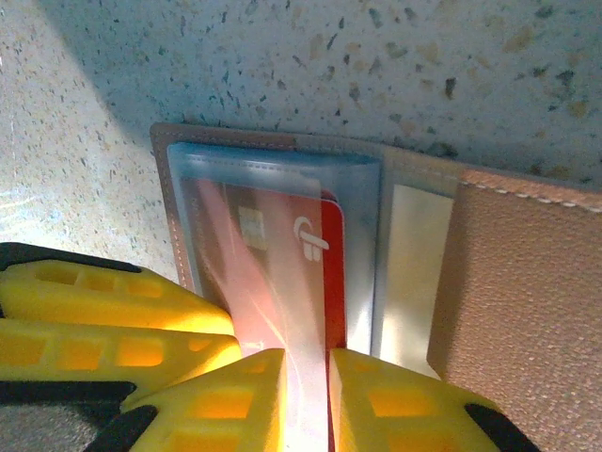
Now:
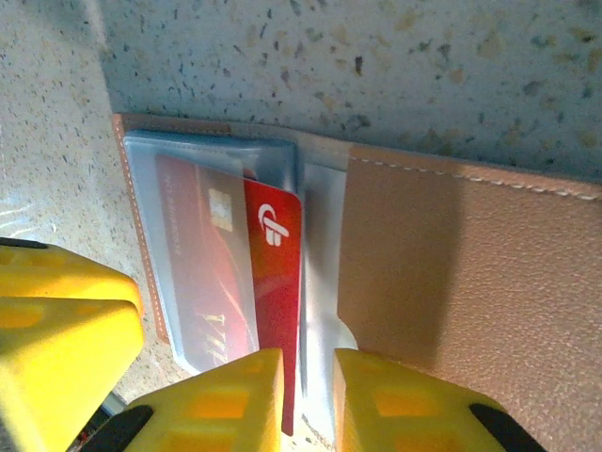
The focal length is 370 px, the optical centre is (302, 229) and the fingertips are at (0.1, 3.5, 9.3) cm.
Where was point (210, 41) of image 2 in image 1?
[264, 50]
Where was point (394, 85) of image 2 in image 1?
[493, 113]
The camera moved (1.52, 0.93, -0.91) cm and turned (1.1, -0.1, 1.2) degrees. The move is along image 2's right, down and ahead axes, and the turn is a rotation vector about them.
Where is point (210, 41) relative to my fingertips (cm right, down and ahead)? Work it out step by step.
Match in image 1: (264, 50)
Lens distortion: small
Without the rotation = (264, 50) rotated by (-1.1, 0.1, -1.2) degrees = (261, 60)
Shift in x = 261 − 210 = 51 px
Pixels from centre = 261 − 302 = -41 px
Depth = (focal length × move right − pixels from centre × move ahead) / shift = (370 × 1.52 − (-41) × (-0.91)) / 51 = (562.4 − 37.31) / 51 = 525.09 / 51 = 10.3 cm
Right of the camera = (x − centre x) × depth / focal length = (210 − 302) × 10.3 / 370 = -2.6 cm
Down from the camera = (y − centre y) × depth / focal length = (41 − 229) × 10.3 / 370 = -5.2 cm
Offset = (right, down, depth) − fingertips = (-2.6, -5.2, 10.3) − (0.1, 3.5, 9.3) = (-2.7, -8.7, 1.0) cm
Between the fingers? no
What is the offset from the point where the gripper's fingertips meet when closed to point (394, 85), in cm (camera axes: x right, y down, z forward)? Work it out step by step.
Match in image 1: (493, 113)
Lens distortion: small
Without the rotation = (493, 113) rotated by (-1.1, 0.1, -1.2) degrees = (490, 117)
Shift in x = 490 − 394 = 96 px
Pixels from centre = 490 − 302 = 188 px
Depth = (focal length × move right − pixels from centre × move ahead) / shift = (370 × 1.52 − 188 × (-0.91)) / 96 = (562.4 − (-171.08)) / 96 = 733.48 / 96 = 7.6 cm
Right of the camera = (x − centre x) × depth / focal length = (394 − 302) × 7.6 / 370 = 1.9 cm
Down from the camera = (y − centre y) × depth / focal length = (85 − 229) × 7.6 / 370 = -3.0 cm
Offset = (right, down, depth) − fingertips = (1.9, -3.0, 7.6) − (0.1, 3.5, 9.3) = (1.8, -6.5, -1.7) cm
Between the fingers? no
